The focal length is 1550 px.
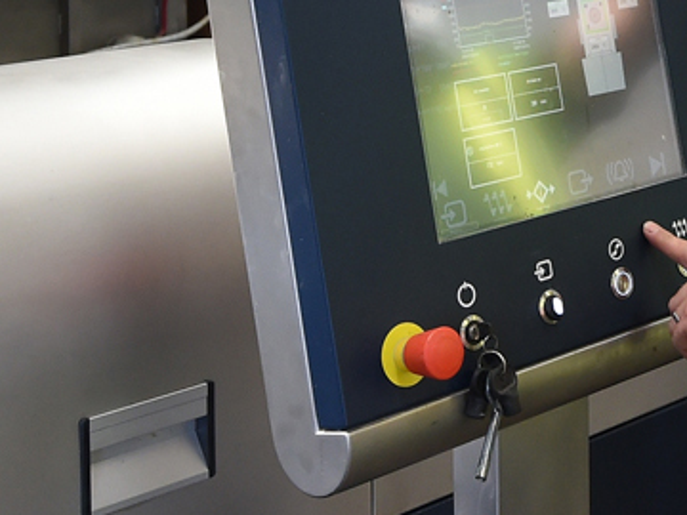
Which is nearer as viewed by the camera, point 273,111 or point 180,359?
point 273,111

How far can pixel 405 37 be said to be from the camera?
3.46ft

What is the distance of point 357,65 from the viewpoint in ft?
3.37

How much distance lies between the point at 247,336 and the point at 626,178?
330mm

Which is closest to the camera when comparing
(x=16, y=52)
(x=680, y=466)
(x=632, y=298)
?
(x=632, y=298)

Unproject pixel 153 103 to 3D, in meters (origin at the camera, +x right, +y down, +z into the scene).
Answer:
(-0.15, -0.12, 1.28)

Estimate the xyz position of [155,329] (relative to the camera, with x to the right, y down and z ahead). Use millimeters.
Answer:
(-142, 55, 1209)

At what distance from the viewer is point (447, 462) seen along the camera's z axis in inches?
56.6

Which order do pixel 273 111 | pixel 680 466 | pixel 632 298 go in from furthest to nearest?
pixel 680 466 → pixel 632 298 → pixel 273 111

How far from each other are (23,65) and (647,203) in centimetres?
56

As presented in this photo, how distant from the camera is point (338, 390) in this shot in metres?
1.01

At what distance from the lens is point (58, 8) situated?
275 centimetres

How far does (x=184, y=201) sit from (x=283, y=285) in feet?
0.78

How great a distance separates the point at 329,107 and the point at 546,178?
0.20 m

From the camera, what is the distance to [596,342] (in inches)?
45.4

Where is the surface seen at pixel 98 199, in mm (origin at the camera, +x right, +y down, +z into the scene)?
(-182, -44, 1193)

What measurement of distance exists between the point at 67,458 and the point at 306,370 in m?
0.26

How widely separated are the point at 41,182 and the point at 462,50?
1.09 feet

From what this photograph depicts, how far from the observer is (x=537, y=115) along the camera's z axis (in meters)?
1.12

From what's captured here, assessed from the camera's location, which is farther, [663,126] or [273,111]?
[663,126]

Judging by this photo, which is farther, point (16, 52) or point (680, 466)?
point (16, 52)

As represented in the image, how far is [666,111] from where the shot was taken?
3.97 ft

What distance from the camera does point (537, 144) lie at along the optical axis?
1.12 metres
